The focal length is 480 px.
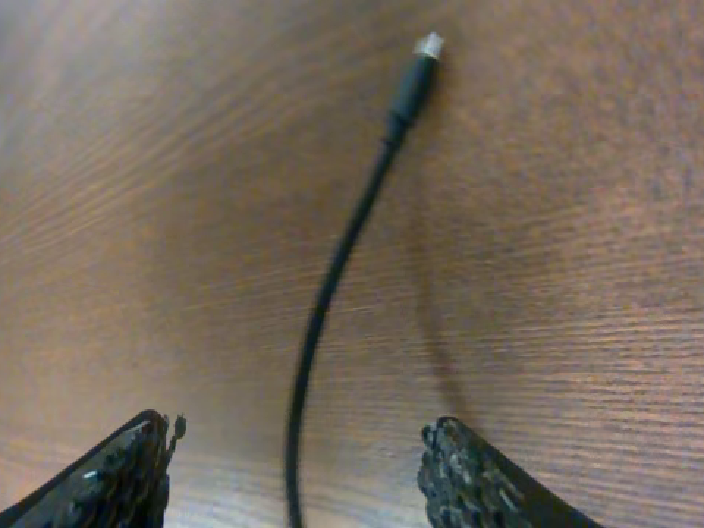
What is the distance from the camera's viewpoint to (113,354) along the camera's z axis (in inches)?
10.29

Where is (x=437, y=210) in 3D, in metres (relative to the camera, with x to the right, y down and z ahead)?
(0.024, -0.015, 0.139)

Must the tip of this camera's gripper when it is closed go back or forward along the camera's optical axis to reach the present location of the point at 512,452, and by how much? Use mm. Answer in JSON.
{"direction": "forward", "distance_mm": 34}

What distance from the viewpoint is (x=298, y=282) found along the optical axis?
17.2 cm

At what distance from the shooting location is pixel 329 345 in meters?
0.164

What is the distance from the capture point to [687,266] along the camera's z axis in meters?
0.106

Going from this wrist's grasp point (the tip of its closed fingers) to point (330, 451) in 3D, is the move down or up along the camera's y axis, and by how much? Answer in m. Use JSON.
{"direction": "down", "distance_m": 0.030}

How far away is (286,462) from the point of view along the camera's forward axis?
0.179 meters

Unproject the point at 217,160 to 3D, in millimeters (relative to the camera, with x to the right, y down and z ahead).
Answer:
(-57, -44, 198)

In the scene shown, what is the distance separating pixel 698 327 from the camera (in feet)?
0.345

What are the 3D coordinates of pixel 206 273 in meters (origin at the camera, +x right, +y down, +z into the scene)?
(-0.065, 0.004, 0.205)

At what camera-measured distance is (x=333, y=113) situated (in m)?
0.160

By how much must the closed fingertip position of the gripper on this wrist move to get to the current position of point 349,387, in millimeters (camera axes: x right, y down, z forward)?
(9, 7, 65)

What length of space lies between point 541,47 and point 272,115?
3.74 inches

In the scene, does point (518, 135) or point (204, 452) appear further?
point (204, 452)

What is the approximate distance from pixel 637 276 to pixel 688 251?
10 mm

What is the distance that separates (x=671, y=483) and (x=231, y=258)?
154 millimetres

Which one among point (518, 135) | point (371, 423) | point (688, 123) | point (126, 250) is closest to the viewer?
point (688, 123)

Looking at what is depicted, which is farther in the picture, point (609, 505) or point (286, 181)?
point (286, 181)

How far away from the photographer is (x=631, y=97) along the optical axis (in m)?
0.111

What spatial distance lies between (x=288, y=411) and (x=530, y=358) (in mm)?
92

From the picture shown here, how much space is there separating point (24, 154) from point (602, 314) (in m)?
0.395

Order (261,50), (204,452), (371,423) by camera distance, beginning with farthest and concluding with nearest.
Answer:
1. (204,452)
2. (261,50)
3. (371,423)

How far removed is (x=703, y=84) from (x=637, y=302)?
1.83 inches

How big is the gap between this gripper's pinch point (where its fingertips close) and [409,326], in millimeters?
60

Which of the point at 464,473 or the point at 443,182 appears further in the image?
the point at 443,182

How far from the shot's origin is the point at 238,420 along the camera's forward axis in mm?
195
